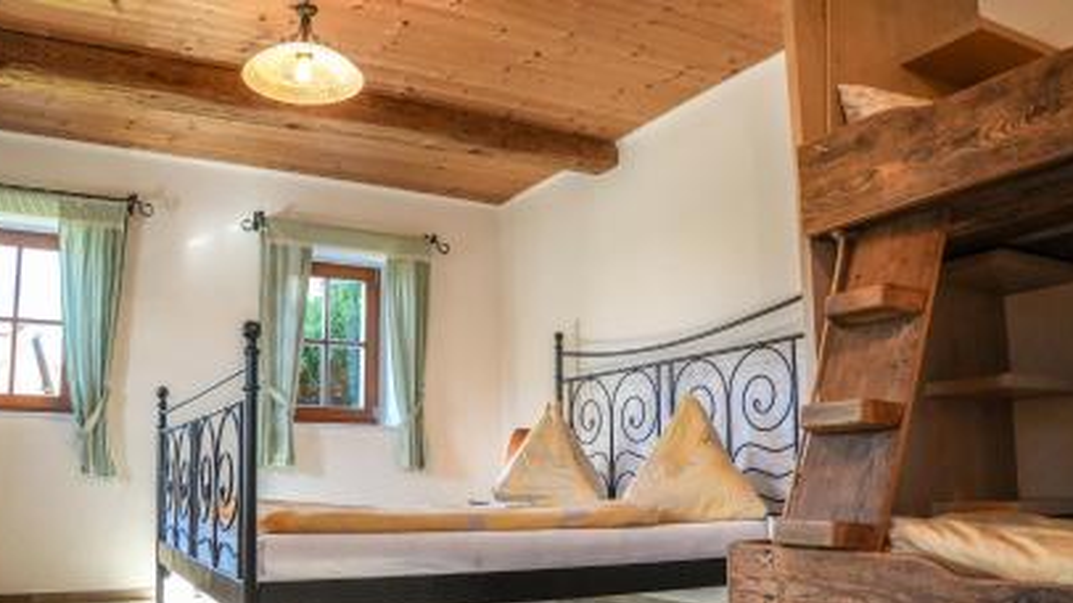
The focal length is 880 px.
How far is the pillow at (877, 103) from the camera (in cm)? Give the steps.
Edges: (845, 119), (930, 99)
Actual size: about 18.6 cm
Size in pixels = sqrt((930 - 845)^2 + (119 - 99)^2) = 87 px
Distance = focal length * actual size / size in pixels = 880 * 18.6 / 87 = 188.1 cm
